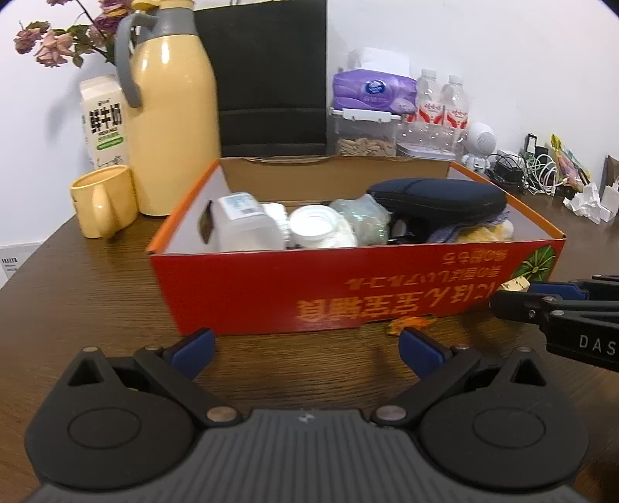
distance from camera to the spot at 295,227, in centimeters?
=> 23.3 centimeters
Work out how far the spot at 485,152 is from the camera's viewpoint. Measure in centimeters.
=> 53.4 centimeters
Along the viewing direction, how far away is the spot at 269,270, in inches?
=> 6.4 inches
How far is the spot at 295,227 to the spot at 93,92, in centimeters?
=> 43.7 centimeters
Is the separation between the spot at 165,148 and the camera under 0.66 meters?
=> yes
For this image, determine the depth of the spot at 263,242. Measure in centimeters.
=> 20.4 centimeters
